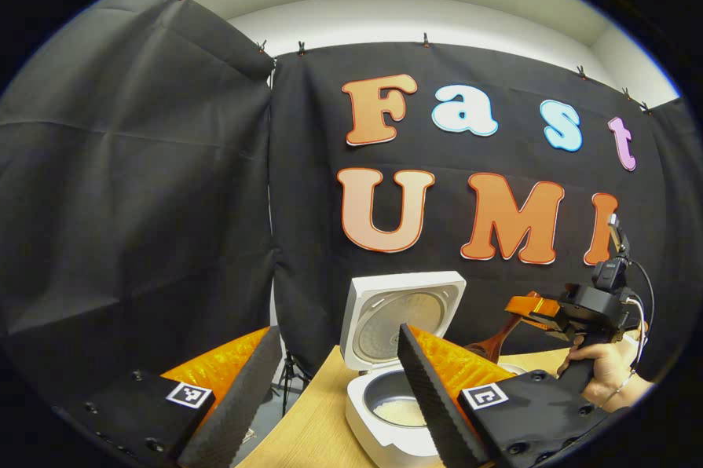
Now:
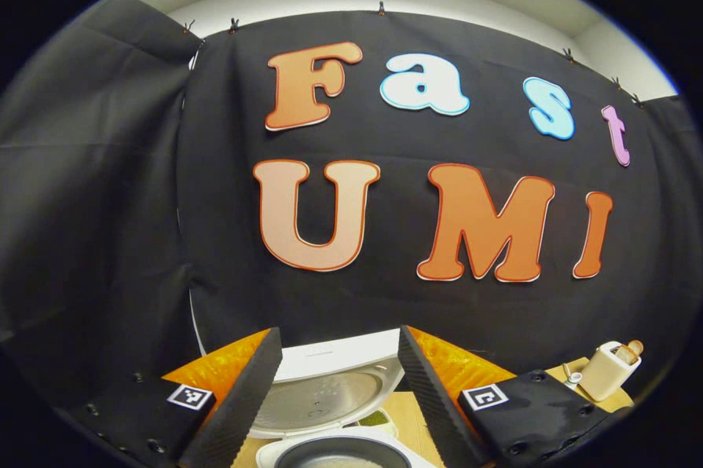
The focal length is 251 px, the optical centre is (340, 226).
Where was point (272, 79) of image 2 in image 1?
[348, 103]
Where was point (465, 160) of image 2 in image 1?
[495, 170]
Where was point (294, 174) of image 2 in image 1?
[370, 179]
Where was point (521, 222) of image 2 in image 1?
[537, 217]
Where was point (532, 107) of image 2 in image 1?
[547, 126]
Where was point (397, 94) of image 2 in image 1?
[445, 120]
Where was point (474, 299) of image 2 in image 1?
[503, 275]
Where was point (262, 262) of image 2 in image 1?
[337, 248]
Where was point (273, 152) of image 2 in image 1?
[353, 162]
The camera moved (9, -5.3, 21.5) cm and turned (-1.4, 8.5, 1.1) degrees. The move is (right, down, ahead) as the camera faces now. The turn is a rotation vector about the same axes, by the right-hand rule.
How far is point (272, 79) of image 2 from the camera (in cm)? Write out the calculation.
In image 1: (348, 103)
Lens distortion: too large to triangulate
Estimated depth ≈ 58.7 cm
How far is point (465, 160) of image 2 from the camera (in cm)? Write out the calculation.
In image 1: (495, 170)
Lens distortion: too large to triangulate
Estimated depth ≈ 52.6 cm
